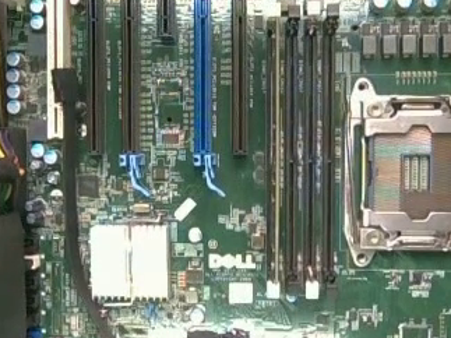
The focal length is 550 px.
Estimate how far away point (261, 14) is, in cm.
30.4
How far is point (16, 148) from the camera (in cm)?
30.4
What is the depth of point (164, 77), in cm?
31.2
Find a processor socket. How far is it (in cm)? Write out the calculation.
Position in the image: (416, 159)
Opposite edges: (417, 95), (417, 250)
Size in pixels = 250 - 95 = 155 px
Actual size: about 8.3 cm
Distance = focal length * actual size / size in pixels = 550 * 8.3 / 155 = 29.5 cm
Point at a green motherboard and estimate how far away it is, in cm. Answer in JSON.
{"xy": [267, 168], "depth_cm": 30.7}
